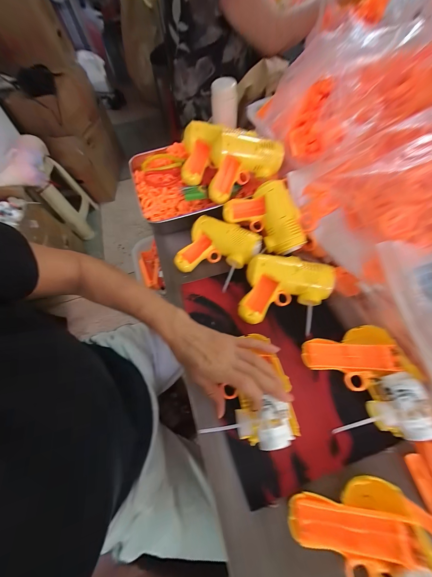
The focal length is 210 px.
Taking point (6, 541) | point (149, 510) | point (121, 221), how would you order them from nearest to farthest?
point (6, 541)
point (149, 510)
point (121, 221)

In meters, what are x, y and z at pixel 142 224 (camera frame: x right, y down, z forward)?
(-0.507, -0.443, 1.430)

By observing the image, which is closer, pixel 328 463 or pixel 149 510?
pixel 328 463

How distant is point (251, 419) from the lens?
264 mm

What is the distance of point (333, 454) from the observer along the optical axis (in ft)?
0.870

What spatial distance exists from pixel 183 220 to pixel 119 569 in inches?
23.99

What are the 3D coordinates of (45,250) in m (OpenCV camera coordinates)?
(-0.229, -0.051, 0.280)

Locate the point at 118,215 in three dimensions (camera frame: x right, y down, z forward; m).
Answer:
(-0.705, -0.531, 1.506)

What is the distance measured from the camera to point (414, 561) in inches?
7.87

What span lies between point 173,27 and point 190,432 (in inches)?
52.13

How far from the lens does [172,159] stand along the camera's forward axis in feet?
1.504

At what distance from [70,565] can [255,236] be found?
46.3 cm

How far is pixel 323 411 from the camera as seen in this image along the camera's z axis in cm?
29.6

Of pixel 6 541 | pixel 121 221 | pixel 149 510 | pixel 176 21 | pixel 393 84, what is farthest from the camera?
pixel 121 221

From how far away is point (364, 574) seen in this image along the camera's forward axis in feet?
0.683

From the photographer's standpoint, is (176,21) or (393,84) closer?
(393,84)

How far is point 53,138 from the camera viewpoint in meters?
1.209

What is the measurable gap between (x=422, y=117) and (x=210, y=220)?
14.37 inches

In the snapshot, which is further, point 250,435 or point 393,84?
point 393,84

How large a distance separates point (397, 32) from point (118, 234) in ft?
4.962

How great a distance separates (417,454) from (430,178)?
35.7cm

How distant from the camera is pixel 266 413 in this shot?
0.847 ft

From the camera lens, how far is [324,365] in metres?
0.297
